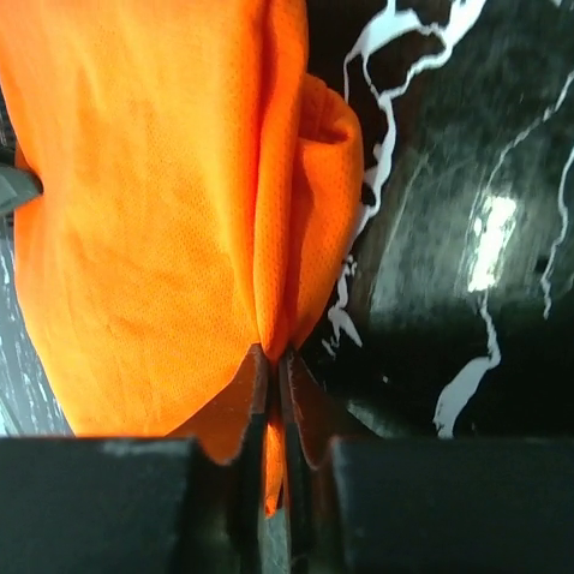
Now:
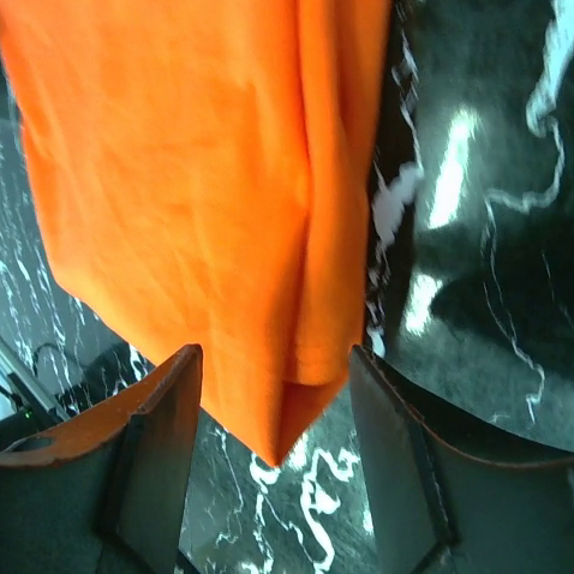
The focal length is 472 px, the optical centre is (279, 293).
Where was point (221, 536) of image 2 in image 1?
out of view
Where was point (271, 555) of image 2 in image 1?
out of view
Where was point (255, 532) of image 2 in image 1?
out of view
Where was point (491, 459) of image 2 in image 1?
on the gripper
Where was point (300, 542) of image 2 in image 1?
out of view
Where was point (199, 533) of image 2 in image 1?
out of view
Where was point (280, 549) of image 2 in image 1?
out of view
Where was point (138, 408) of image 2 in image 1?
on the gripper
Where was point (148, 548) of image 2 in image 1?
on the gripper
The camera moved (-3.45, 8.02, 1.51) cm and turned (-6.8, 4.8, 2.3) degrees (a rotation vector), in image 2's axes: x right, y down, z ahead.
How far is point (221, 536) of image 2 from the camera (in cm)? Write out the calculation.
Same point in image 1: out of view, so can't triangulate
Estimated depth ≈ 34.1 cm
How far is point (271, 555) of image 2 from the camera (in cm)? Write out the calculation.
Same point in image 1: out of view, so can't triangulate
Estimated depth ≈ 29.5 cm
